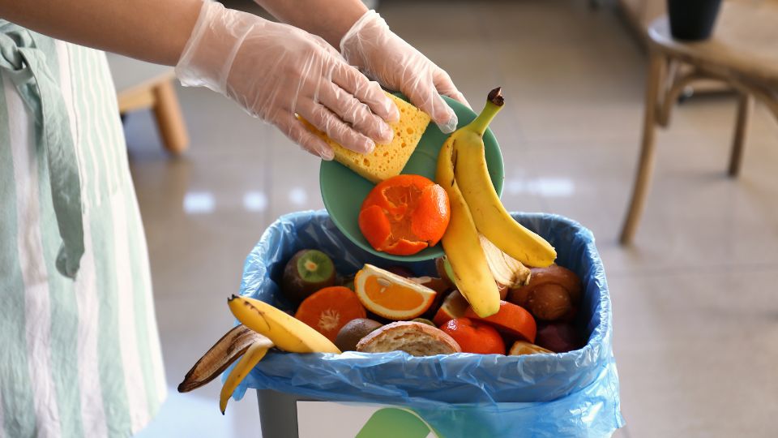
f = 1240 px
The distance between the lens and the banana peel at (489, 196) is 1.28 m.
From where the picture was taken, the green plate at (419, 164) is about 1.31 m away.
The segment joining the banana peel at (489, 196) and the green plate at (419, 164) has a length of 0.08 m.
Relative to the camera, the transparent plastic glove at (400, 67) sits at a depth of 1.31 m.
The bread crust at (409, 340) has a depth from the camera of 1.24 m.
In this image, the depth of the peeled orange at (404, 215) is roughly 1.23 m.
